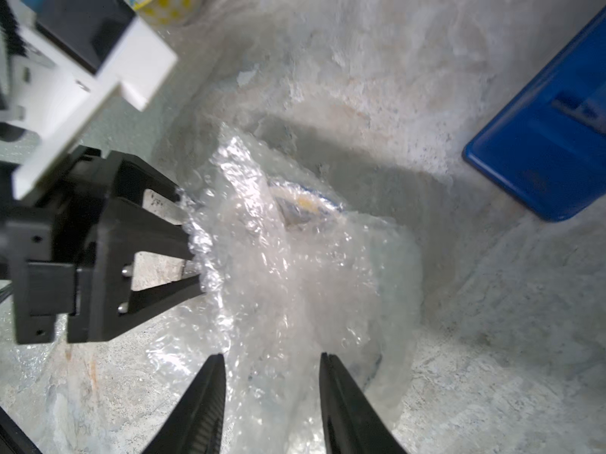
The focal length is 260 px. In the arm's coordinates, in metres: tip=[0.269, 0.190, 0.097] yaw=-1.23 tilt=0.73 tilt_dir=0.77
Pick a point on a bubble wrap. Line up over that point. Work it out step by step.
Bubble wrap: pixel (261, 216)
Spot straight below the gripper: (314, 325)
Error right in the image: about -0.012 m
Error up in the image: about 0.062 m
Image right, in the arm's axes = (cos(yaw), sin(yaw)) = (cos(-1.23), sin(-1.23)) = (0.334, -0.942)
Image up, in the arm's axes = (-sin(yaw), cos(yaw)) = (0.942, 0.334)
Move = error right * image right + error up * image up = -0.012 * (0.334, -0.942) + 0.062 * (0.942, 0.334) = (0.054, 0.032) m
New position = tip + move = (0.269, 0.190) + (0.054, 0.032) = (0.323, 0.222) m
Distance to move = sqrt(0.054^2 + 0.032^2) = 0.063 m
Lined up before the move (within 0.02 m)? 0.063 >= 0.02, so no
